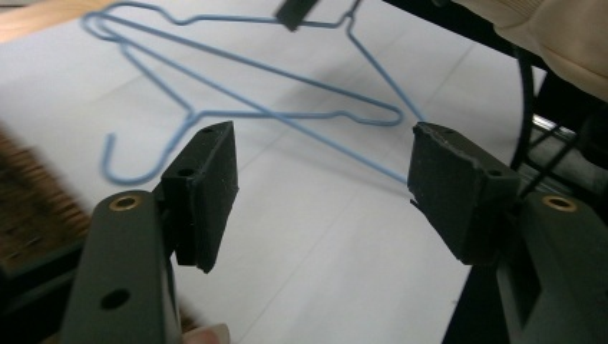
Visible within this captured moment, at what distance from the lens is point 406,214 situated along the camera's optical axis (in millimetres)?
268

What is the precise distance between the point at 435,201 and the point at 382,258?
0.508 feet

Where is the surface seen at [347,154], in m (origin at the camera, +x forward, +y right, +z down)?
(0.300, 0.044, -0.017)

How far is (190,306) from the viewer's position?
20.0 centimetres

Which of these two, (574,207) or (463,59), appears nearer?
(574,207)

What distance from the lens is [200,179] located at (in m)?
0.077

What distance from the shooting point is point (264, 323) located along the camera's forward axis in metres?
0.200

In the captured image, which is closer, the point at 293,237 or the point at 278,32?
the point at 293,237

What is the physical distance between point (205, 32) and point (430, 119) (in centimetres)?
29.5

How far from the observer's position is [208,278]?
0.212m

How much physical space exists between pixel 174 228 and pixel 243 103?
25.8 centimetres

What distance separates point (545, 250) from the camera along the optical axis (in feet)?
0.198

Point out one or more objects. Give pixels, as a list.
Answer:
- hangers (287, 113)

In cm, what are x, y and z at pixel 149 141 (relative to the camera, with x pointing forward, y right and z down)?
(27.5, -13.5, -2.7)

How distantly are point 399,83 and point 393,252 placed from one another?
0.227m

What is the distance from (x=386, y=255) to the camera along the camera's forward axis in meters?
0.241

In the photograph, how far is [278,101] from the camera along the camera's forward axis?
332 millimetres

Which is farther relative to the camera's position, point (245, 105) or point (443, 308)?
point (245, 105)
